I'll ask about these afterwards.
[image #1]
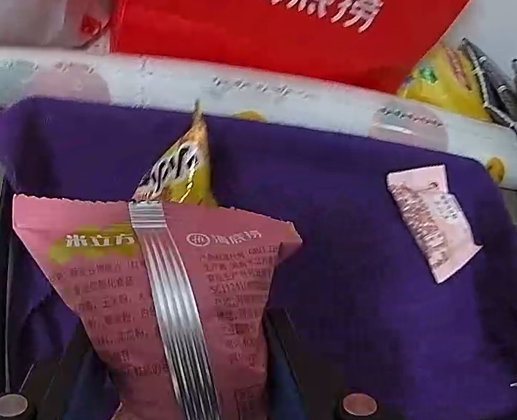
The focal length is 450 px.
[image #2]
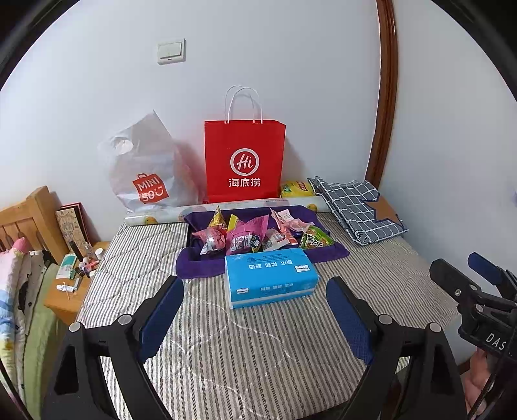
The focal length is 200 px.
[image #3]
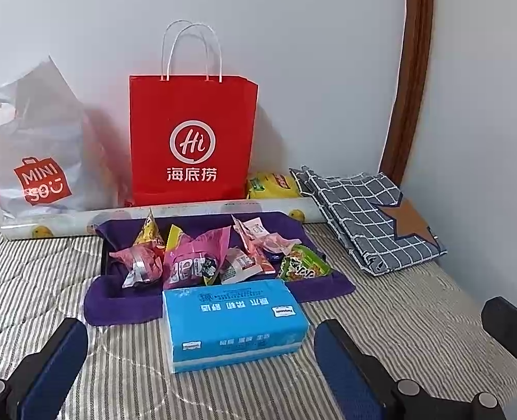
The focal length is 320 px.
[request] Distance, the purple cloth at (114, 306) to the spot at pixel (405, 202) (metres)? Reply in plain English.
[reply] The actual distance between the purple cloth at (114, 306) and the spot at pixel (405, 202) is close to 0.670 m.
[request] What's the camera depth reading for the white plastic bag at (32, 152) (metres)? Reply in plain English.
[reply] The range from the camera to the white plastic bag at (32, 152) is 0.415 m.
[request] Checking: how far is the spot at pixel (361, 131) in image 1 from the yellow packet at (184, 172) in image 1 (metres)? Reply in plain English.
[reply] The direct distance between the spot at pixel (361, 131) in image 1 and the yellow packet at (184, 172) in image 1 works out to 0.144 m.
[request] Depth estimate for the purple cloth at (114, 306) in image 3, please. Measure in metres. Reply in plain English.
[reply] The camera sees the purple cloth at (114, 306) in image 3 at a depth of 0.338 m.
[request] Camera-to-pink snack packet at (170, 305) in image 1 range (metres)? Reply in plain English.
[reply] Measured from the camera, the pink snack packet at (170, 305) in image 1 is 0.094 m away.
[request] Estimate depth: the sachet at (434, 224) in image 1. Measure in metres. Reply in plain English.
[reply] As far as I can tell, the sachet at (434, 224) in image 1 is 0.285 m from the camera.
